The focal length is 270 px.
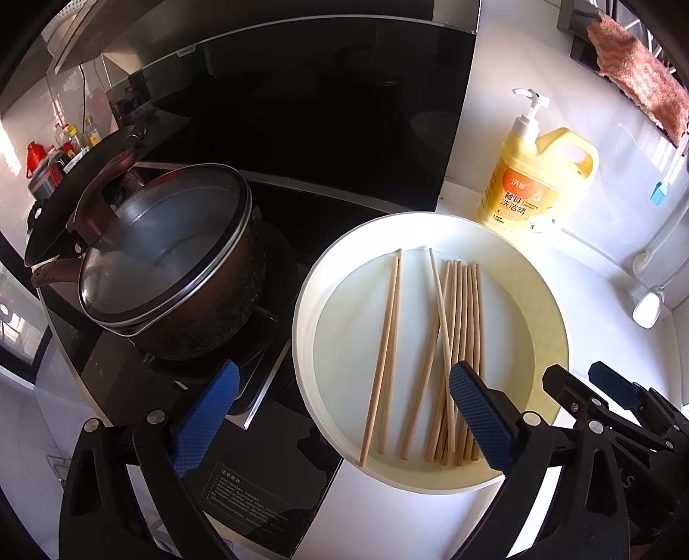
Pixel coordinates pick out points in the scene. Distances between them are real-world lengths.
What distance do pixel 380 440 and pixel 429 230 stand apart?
0.789ft

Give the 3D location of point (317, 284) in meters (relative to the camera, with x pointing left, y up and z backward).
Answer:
(0.027, 0.004, -0.257)

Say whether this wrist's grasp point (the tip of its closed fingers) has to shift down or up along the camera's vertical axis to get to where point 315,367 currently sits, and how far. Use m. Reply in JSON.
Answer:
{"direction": "down", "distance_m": 0.043}

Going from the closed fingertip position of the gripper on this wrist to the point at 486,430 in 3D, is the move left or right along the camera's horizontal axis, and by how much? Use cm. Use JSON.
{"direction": "right", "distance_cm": 5.0}

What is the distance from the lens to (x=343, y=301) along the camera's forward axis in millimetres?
292

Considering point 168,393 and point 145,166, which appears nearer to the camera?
point 168,393

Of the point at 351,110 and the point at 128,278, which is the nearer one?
the point at 128,278

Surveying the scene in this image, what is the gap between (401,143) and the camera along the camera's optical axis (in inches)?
12.12

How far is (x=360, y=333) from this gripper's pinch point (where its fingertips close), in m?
0.143

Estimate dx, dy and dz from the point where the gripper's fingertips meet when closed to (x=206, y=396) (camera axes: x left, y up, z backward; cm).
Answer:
(4.8, -0.3, 5.3)

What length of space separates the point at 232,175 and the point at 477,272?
0.301m

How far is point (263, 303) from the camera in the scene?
0.254m

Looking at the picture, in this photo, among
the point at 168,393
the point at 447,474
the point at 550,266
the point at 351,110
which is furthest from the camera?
the point at 550,266

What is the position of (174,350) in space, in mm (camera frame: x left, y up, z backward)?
(144, -52, -185)

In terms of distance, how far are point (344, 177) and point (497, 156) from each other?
9.83 inches

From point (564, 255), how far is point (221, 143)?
0.695m

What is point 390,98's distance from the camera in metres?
0.258

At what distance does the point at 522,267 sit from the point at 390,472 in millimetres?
265

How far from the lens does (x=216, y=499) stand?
19.2 cm

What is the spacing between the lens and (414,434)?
217 millimetres

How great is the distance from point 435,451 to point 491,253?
0.237 metres

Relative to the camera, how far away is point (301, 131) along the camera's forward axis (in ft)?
1.140

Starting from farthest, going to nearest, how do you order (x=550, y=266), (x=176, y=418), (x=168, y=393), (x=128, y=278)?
(x=550, y=266) > (x=168, y=393) > (x=128, y=278) > (x=176, y=418)

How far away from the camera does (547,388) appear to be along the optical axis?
11.8cm

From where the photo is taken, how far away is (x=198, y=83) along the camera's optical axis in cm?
31.0

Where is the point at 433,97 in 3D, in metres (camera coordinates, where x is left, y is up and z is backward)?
(-0.104, 0.223, -0.236)

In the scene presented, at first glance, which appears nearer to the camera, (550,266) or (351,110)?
(351,110)
